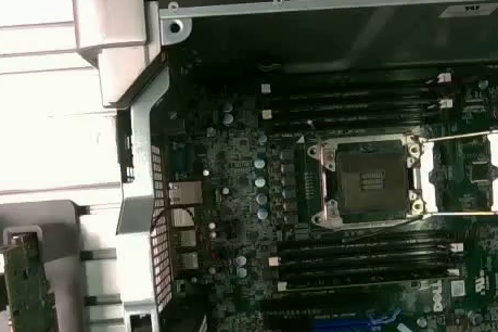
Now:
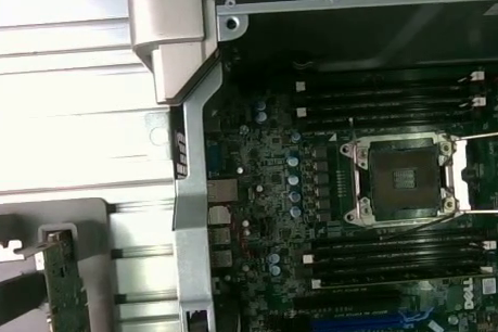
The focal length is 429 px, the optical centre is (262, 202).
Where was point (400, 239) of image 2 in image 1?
[369, 241]
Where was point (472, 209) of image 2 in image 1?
[440, 212]
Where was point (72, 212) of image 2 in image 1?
[40, 214]
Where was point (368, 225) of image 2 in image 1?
[336, 227]
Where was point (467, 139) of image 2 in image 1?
[434, 141]
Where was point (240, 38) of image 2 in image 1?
[184, 42]
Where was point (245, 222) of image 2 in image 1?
[212, 225]
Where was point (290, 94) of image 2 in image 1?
[256, 96]
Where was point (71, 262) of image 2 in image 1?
[36, 264]
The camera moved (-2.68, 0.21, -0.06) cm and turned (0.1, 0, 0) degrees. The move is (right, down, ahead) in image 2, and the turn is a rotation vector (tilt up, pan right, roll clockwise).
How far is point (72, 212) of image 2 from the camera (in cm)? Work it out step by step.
Same point in image 1: (40, 214)
Lens distortion: small
With the camera's turn undone = (40, 214) rotated by (-0.1, 0, 0) degrees = (40, 215)
Parallax in x = 40 - 72 = -32 px
Pixels from centre = 40 - 262 = -222 px
Depth = (focal length * move right - pixels from centre * move ahead) / parallax = (429 * (-2.68) - (-222) * (-0.06)) / (-32) = (-1149.72 - 13.32) / (-32) = -1163.04 / (-32) = 36.3 cm
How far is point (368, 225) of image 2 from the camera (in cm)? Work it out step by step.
Same point in image 1: (336, 227)
Lens distortion: small
With the camera's turn undone = (336, 227) rotated by (-0.1, 0, 0) degrees = (336, 228)
Parallax in x = 336 - 368 = -32 px
Pixels from centre = 336 - 262 = 74 px
Depth = (focal length * move right - pixels from centre * move ahead) / parallax = (429 * (-2.68) - 74 * (-0.06)) / (-32) = (-1149.72 - (-4.44)) / (-32) = -1145.28 / (-32) = 35.8 cm
